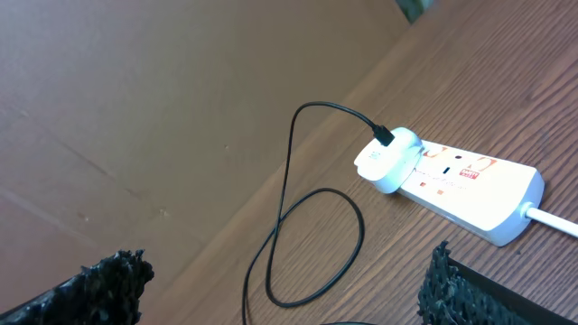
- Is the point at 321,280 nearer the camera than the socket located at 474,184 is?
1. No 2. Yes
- 1
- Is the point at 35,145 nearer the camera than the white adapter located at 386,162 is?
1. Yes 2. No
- 2
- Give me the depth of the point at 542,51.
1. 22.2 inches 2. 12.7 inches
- 2
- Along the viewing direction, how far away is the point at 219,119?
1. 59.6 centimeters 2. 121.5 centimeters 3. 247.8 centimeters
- 1
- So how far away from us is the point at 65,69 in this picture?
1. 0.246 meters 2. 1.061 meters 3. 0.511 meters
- 3
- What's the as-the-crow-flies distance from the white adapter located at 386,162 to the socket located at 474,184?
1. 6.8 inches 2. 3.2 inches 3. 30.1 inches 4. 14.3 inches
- 2
